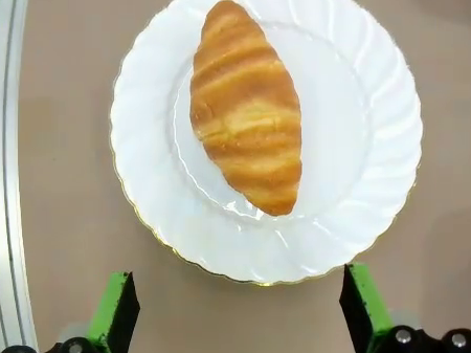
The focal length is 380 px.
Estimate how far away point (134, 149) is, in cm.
25.4
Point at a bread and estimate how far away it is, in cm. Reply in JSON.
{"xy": [246, 119], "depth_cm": 22.1}
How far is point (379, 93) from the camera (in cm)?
25.7
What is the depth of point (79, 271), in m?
0.27
